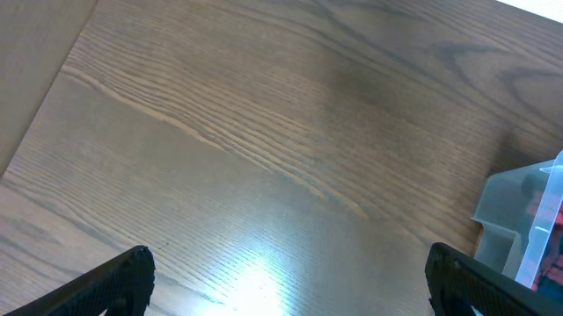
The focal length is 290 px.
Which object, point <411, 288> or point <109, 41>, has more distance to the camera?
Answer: point <109, 41>
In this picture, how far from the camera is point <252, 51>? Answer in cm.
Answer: 42
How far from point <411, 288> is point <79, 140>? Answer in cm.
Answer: 52
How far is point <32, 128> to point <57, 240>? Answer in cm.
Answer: 18
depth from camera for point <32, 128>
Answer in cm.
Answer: 44
